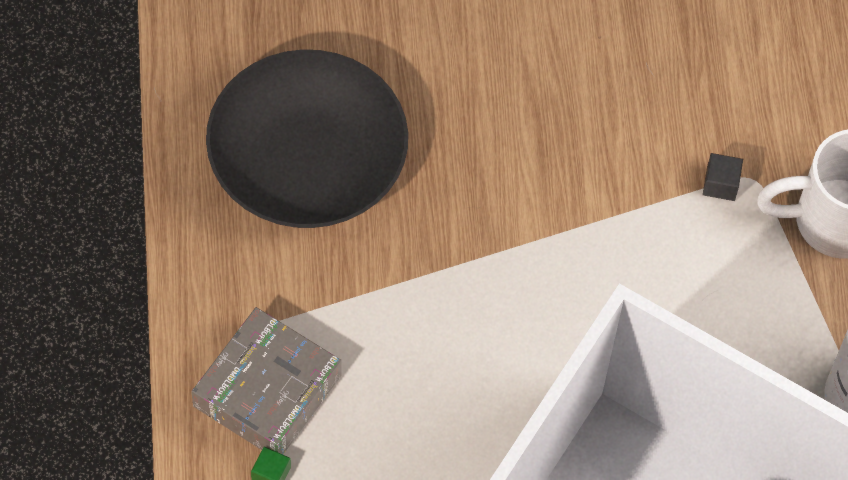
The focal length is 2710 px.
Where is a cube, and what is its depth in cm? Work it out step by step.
Position in the image: (722, 177)
Opposite edges: (719, 198), (726, 156)
Size in the image = √((726 - 719)² + (198 - 156)²) = 43 px
True size ≈ 3.3 cm
Distance from the camera = focal length × true size / size in the image = 2710 × 3.3 / 43 = 208.0 cm
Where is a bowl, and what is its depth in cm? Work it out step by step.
Position in the image: (307, 138)
Opposite edges: (206, 138), (407, 138)
Size in the image = 407 - 206 = 201 px
True size ≈ 15.3 cm
Distance from the camera = focal length × true size / size in the image = 2710 × 15.3 / 201 = 206.3 cm
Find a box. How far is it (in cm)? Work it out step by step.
Position in the image: (266, 382)
Opposite edges: (231, 430), (301, 335)
Size in the image = √((301 - 231)² + (430 - 335)²) = 118 px
True size ≈ 8.6 cm
Distance from the camera = focal length × true size / size in the image = 2710 × 8.6 / 118 = 197.5 cm
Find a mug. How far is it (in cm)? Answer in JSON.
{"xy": [818, 198], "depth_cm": 201.5}
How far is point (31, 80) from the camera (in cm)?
309.0
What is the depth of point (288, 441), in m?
1.977
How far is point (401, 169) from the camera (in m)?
2.053
